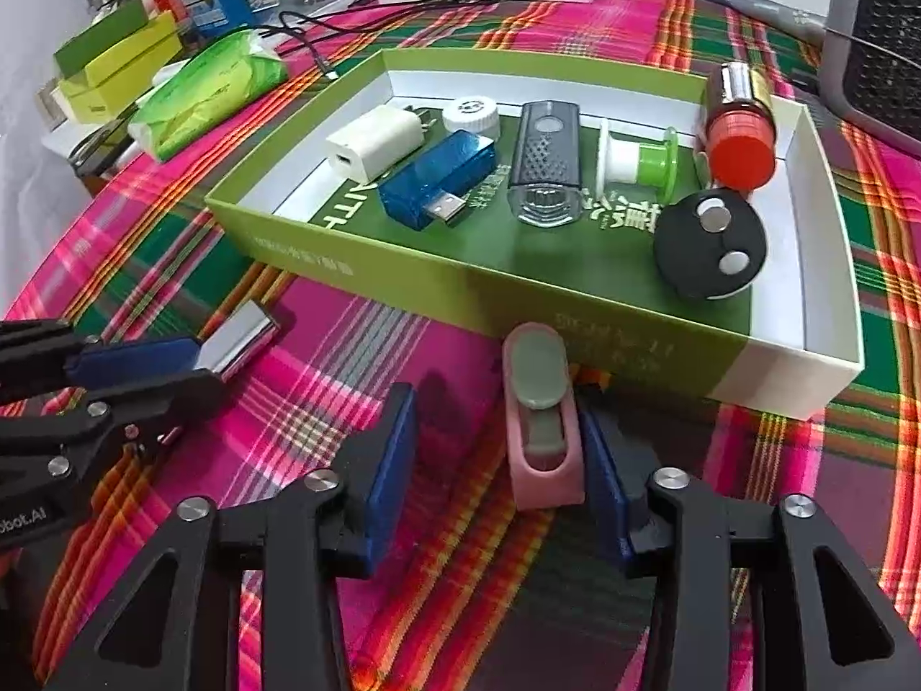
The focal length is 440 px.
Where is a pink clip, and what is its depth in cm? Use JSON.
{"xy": [548, 474], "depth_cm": 9.9}
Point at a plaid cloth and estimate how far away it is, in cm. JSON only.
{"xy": [495, 620], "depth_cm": 9.0}
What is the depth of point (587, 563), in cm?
9.8
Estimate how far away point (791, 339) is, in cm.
12.7
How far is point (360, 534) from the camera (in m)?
0.068
